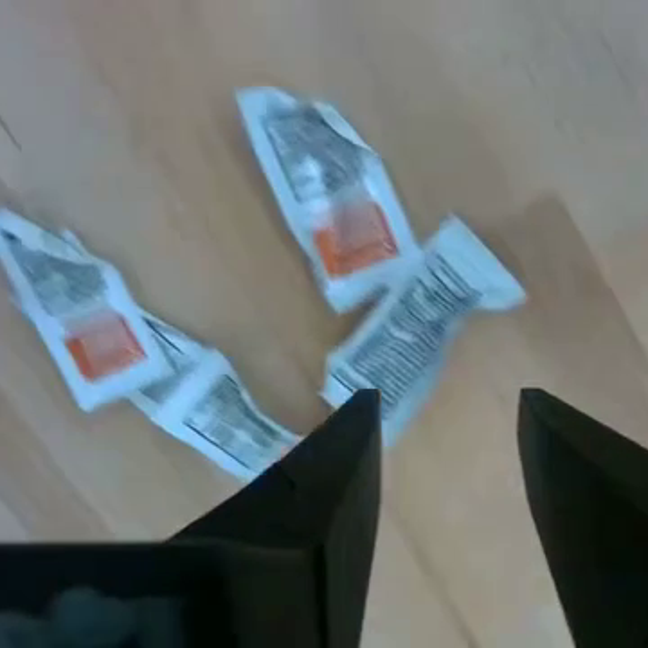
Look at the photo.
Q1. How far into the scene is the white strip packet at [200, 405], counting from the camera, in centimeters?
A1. Its depth is about 17.6 centimeters.

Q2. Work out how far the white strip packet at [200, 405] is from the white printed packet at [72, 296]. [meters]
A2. Roughly 0.048 meters in a straight line.

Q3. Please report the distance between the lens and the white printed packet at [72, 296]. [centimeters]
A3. Approximately 16.8 centimeters.

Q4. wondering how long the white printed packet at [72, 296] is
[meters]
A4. Maybe 0.056 meters.

